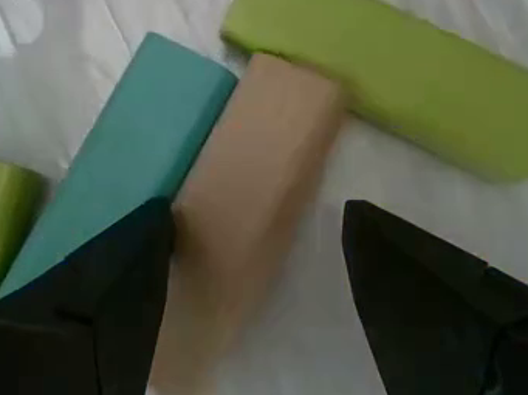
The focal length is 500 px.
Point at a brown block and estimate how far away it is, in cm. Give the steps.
Pixel: (251, 180)
Edge pixels: (152, 384), (309, 69)
Apparent size = √((309 - 152)² + (384 - 69)²) = 352 px
Actual size ≈ 7.4 cm
Depth = focal length · actual size / apparent size = 500 · 7.4 / 352 = 10.5 cm
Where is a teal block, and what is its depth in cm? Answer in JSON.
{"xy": [152, 127], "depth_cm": 10.9}
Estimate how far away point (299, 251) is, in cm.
11.8
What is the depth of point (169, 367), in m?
0.10
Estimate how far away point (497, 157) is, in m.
0.10
